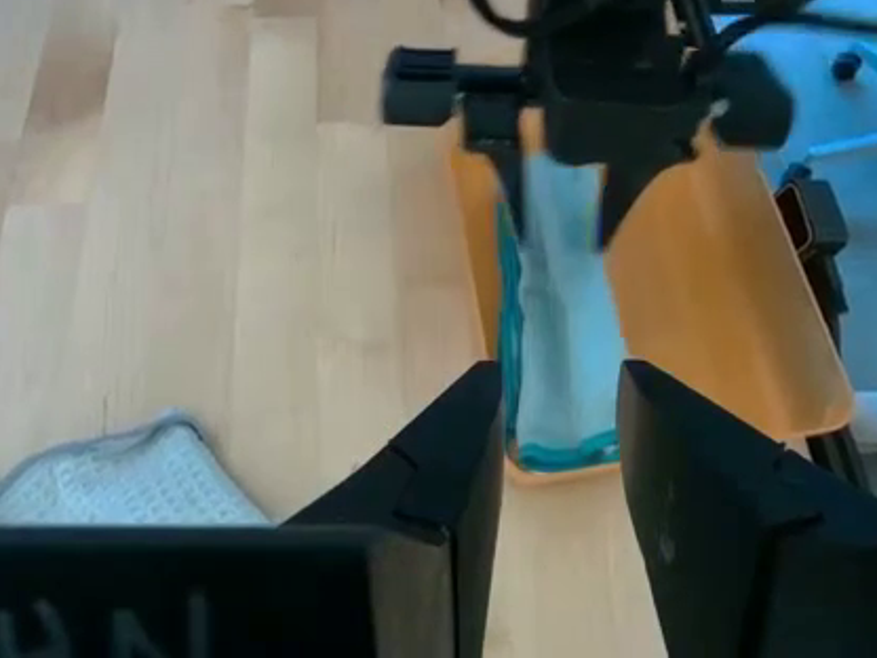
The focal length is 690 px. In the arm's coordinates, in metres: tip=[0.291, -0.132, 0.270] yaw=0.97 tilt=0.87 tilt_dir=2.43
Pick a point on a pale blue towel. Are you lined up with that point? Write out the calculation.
Pale blue towel: at (561, 374)
Going straight down, the gripper lands at: (442, 589)
Offset right in the image ≈ 0.058 m
Offset up in the image ≈ 0.106 m
Image right, in the arm's axes = (cos(yaw), sin(yaw)) = (cos(0.97), sin(0.97)) = (0.565, 0.825)
Image up, in the arm's axes = (-sin(yaw), cos(yaw)) = (-0.825, 0.565)
Move = offset right * image right + offset up * image up = 0.058 * (0.565, 0.825) + 0.106 * (-0.825, 0.565) = (-0.055, 0.108) m
New position = tip + move = (0.291, -0.132) + (-0.055, 0.108) = (0.236, -0.024) m
Length of the move = sqrt((-0.055)^2 + 0.108^2) = 0.121 m
Lined up (within 0.02 m)? 0.121 >= 0.02, so no
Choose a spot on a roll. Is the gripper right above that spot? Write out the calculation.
Roll: at (563, 233)
Going straight down, the gripper lands at: (442, 589)
Offset right in the image ≈ 0.061 m
Offset up in the image ≈ 0.192 m
Image right, in the arm's axes = (cos(yaw), sin(yaw)) = (cos(0.97), sin(0.97)) = (0.565, 0.825)
Image up, in the arm's axes = (-sin(yaw), cos(yaw)) = (-0.825, 0.565)
Move = offset right * image right + offset up * image up = 0.061 * (0.565, 0.825) + 0.192 * (-0.825, 0.565) = (-0.124, 0.159) m
New position = tip + move = (0.291, -0.132) + (-0.124, 0.159) = (0.167, 0.027) m
Length of the move = sqrt((-0.124)^2 + 0.159^2) = 0.202 m
Lined up (within 0.02 m)? 0.202 >= 0.02, so no
